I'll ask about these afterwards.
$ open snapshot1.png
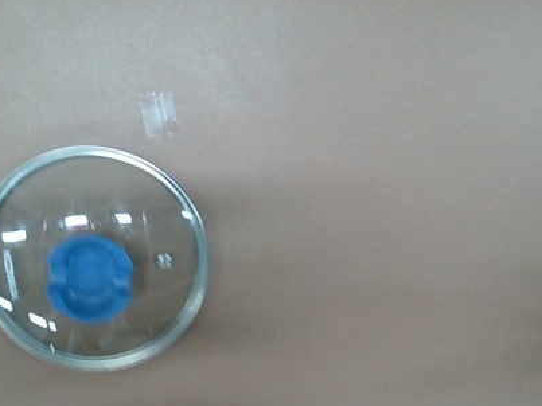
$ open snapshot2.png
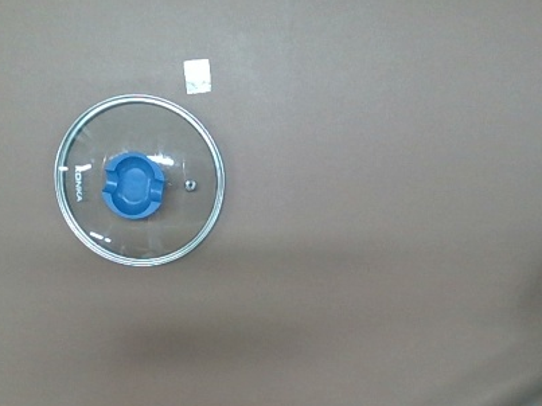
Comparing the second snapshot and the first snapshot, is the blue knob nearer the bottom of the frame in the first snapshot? Yes.
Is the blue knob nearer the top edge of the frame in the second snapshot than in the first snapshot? Yes.
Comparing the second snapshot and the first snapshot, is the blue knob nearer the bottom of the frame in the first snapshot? Yes.
